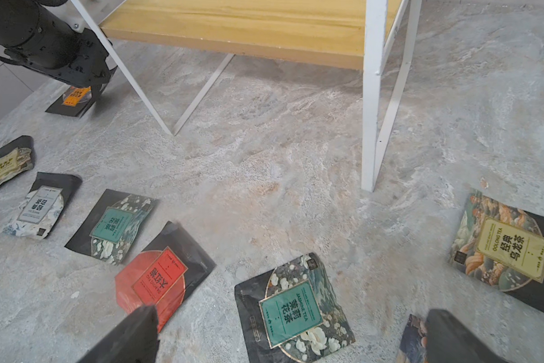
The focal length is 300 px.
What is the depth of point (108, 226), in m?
0.37
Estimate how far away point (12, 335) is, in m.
0.32
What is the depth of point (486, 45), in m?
0.41
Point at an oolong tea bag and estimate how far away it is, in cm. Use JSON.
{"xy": [516, 251], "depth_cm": 25.9}
